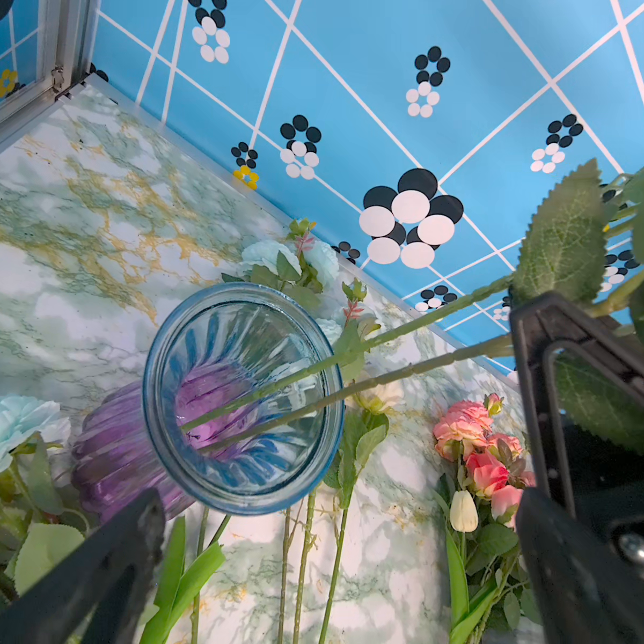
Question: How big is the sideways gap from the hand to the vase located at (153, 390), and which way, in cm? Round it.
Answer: 7 centimeters to the left.

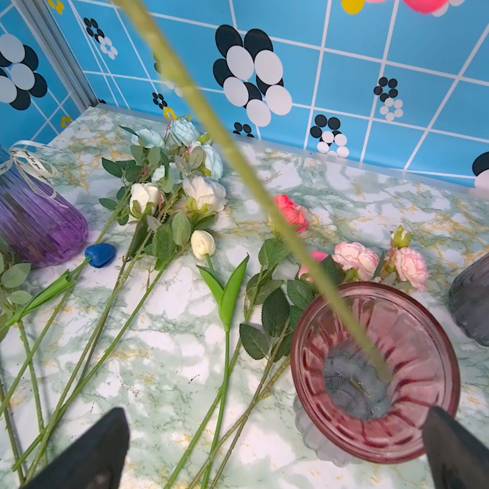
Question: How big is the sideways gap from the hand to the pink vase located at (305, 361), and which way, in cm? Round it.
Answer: 2 centimeters to the right.

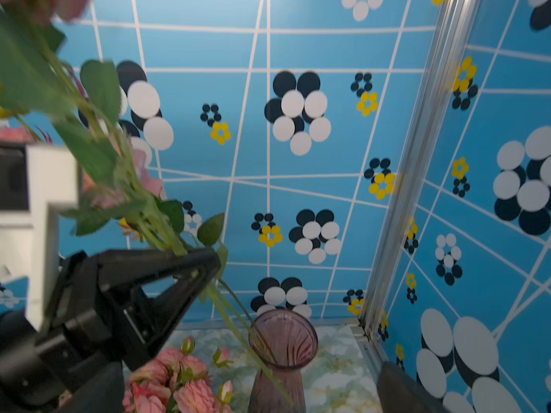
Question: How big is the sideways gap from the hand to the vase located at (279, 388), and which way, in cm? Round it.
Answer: 5 centimeters to the right.

